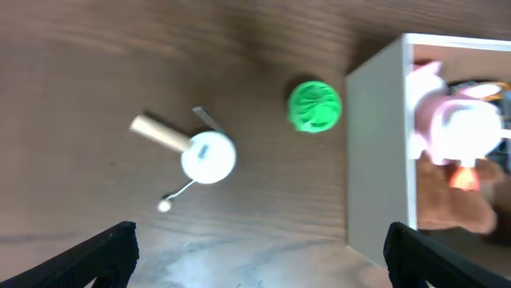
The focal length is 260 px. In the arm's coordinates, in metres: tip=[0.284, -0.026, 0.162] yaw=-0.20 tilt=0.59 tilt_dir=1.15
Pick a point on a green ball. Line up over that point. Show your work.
Green ball: pixel (314, 105)
Where the gripper would land: (231, 197)
Error right in the image ≈ 0.079 m
Error up in the image ≈ 0.093 m
Image right, in the arm's axes = (cos(yaw), sin(yaw)) = (cos(-0.20), sin(-0.20)) = (0.980, -0.199)
Image up, in the arm's axes = (-sin(yaw), cos(yaw)) = (0.199, 0.980)
Move = error right × image right + error up × image up = 0.079 × (0.980, -0.199) + 0.093 × (0.199, 0.980) = (0.096, 0.075) m
New position = tip + move = (0.284, -0.026) + (0.096, 0.075) = (0.380, 0.049) m
Length of the move = √(0.096² + 0.075²) = 0.122 m
Lined up already (within 0.02 m)? 0.122 ≥ 0.02, so no
